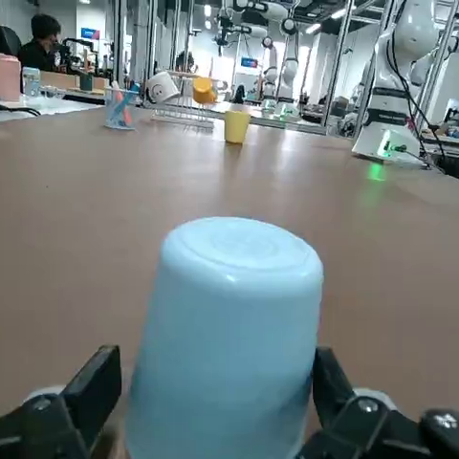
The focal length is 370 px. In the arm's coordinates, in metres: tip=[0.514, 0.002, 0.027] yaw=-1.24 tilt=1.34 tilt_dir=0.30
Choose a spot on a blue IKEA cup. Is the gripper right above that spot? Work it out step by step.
Blue IKEA cup: at (220, 389)
Spot straight below the gripper: (218, 355)
Offset right in the image ≈ 0.002 m
Offset up in the image ≈ -0.044 m
Image right, in the arm's axes = (cos(yaw), sin(yaw)) = (cos(-1.24), sin(-1.24)) = (0.325, -0.946)
Image up, in the arm's axes = (-sin(yaw), cos(yaw)) = (0.946, 0.325)
Move = offset right × image right + offset up × image up = 0.002 × (0.325, -0.946) + (-0.044) × (0.946, 0.325) = (-0.041, -0.016) m
Target = tip + move = (0.514, 0.002) + (-0.041, -0.016) = (0.473, -0.014) m
Length of the move = √((-0.041)² + (-0.016)²) = 0.044 m
Lined up (within 0.02 m)? 0.044 ≥ 0.02, so no
